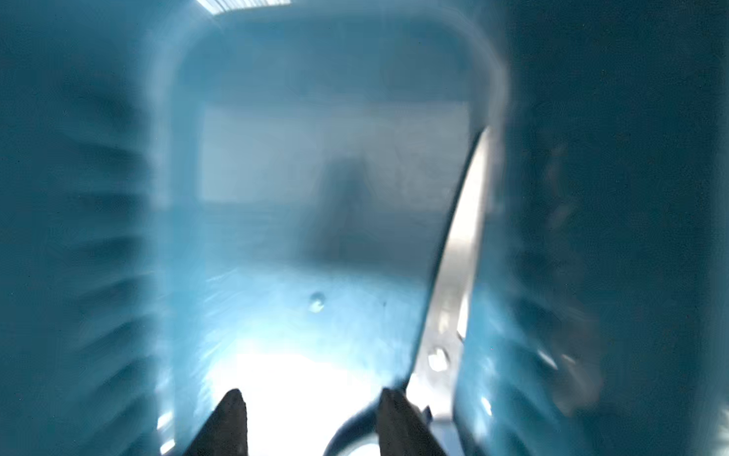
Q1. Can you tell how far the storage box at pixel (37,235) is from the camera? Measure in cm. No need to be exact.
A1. The storage box at pixel (37,235) sits about 8 cm away.

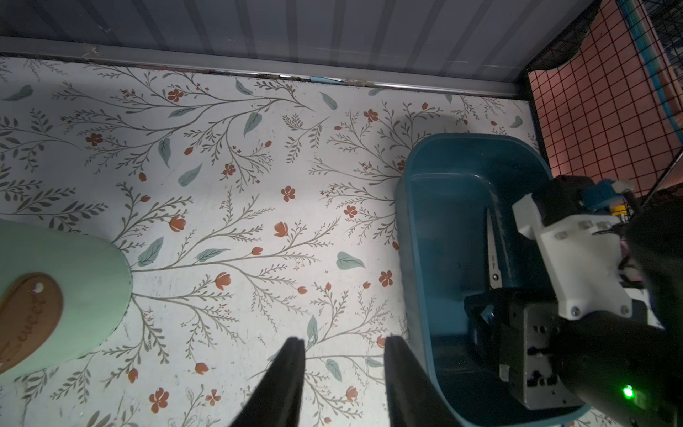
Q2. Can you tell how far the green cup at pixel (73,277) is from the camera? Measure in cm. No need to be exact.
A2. The green cup at pixel (73,277) sits about 18 cm away.

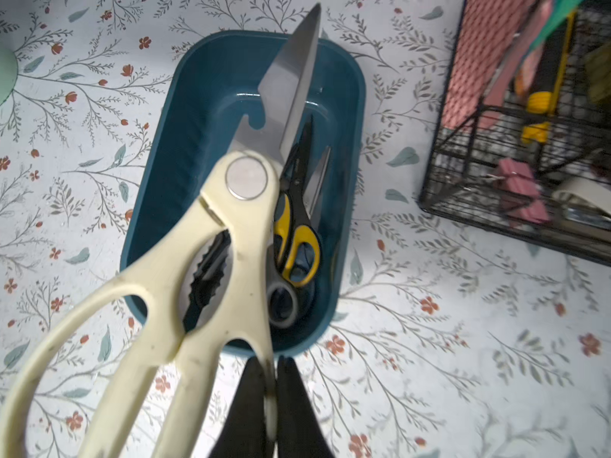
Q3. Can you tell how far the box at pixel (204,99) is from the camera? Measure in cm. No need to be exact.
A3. The box at pixel (204,99) sits about 25 cm away.

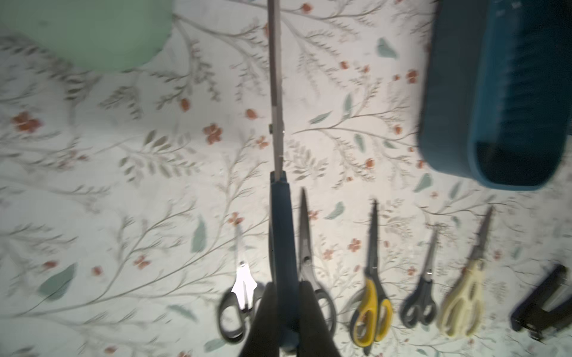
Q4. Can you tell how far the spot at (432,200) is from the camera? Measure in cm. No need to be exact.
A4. The spot at (432,200) sits about 27 cm away.

